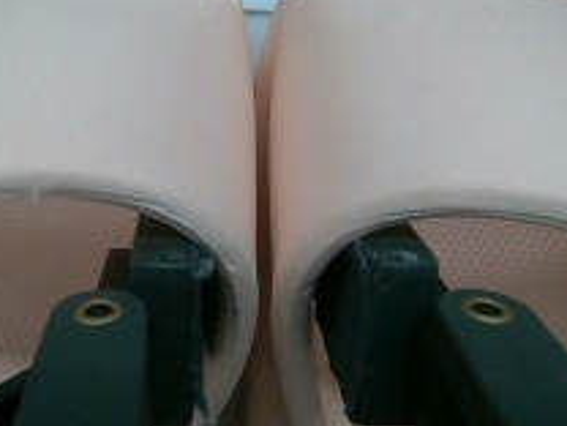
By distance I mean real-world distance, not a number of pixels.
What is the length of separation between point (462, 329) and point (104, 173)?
5.0cm

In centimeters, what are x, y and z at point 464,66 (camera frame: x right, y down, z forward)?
(2.9, -2.4, 9.8)

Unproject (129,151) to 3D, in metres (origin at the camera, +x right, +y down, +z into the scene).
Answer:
(-0.022, -0.009, 0.084)

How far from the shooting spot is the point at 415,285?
0.256 feet

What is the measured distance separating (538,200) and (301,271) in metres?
0.033

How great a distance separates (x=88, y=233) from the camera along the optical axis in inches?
6.77

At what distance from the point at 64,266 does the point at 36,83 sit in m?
0.091

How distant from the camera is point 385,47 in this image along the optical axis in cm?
10.3

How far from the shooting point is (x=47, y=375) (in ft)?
0.194

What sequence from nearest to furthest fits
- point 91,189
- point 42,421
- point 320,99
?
point 42,421 → point 91,189 → point 320,99

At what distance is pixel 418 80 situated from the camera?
97 millimetres

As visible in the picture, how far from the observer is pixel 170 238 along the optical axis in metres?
0.084

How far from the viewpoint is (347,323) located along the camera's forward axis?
84 millimetres

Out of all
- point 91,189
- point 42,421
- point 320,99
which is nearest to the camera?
point 42,421

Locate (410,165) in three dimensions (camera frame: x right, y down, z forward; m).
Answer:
(0.018, -0.007, 0.086)

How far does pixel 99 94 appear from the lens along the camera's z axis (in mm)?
89

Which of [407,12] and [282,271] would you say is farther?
[407,12]

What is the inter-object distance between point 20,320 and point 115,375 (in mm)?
113

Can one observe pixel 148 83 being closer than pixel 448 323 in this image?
No

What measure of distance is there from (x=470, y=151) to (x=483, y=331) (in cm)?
2.7

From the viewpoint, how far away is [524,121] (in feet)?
0.300

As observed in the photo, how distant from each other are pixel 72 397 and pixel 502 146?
66 millimetres

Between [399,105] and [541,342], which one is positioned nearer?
[541,342]
